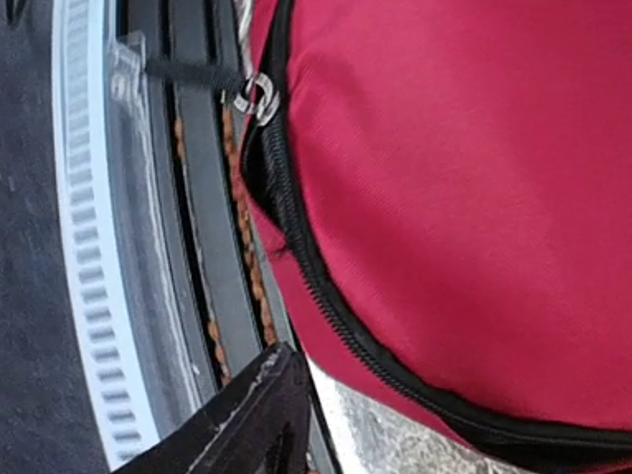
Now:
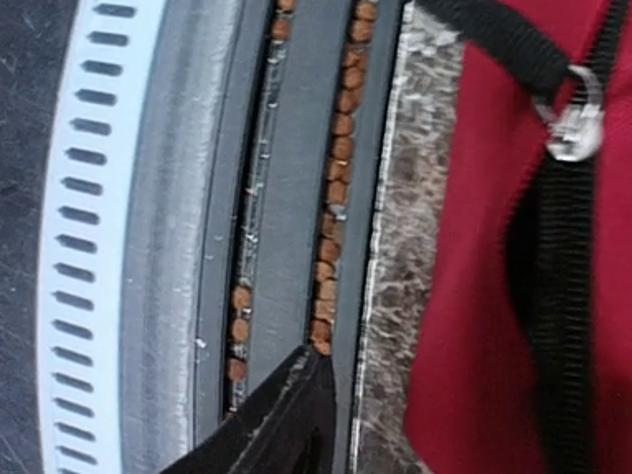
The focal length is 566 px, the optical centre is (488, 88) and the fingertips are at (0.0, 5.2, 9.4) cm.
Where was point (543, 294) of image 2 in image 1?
[277, 206]
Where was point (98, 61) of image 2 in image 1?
[79, 213]
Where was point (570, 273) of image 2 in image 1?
[281, 185]
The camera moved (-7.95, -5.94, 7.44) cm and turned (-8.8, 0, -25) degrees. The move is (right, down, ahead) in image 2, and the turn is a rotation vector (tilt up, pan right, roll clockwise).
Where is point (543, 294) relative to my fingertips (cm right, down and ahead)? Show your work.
Same point in image 1: (277, 206)
Lens distortion: significant, but it mostly cancels in the depth
With the camera's turn undone = (277, 206) rotated by (8.8, 0, 25) degrees = (267, 21)
Shift in x = 267 - 543 = -276 px
Pixels from centre = 267 - 488 = -221 px
Depth = (focal length * move right - pixels from centre * move ahead) / shift = (566 * (-7.95) - (-221) * 7.44) / (-276) = (-4499.7 - (-1644.24)) / (-276) = -2855.46 / (-276) = 10.3 cm
Right of the camera ≈ 1.1 cm
Down from the camera ≈ 4.0 cm
From the fingertips = (right, down, depth) - fingertips = (1.1, 4.0, 10.3) - (0.0, 5.2, 9.4) = (1.1, -1.2, 0.9) cm
Is that point where the fingertips would close? maybe
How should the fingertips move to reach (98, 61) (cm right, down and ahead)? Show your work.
Same point in image 1: (79, 213)
Lens distortion: too large to triangulate
Depth ≈ 17.4 cm
Right of the camera ≈ -14.4 cm
Down from the camera ≈ -1.0 cm
From the fingertips = (right, down, depth) - fingertips = (-14.4, -1.0, 17.4) - (0.0, 5.2, 9.4) = (-14.4, -6.2, 8.0) cm
Is that point where the fingertips would close? no
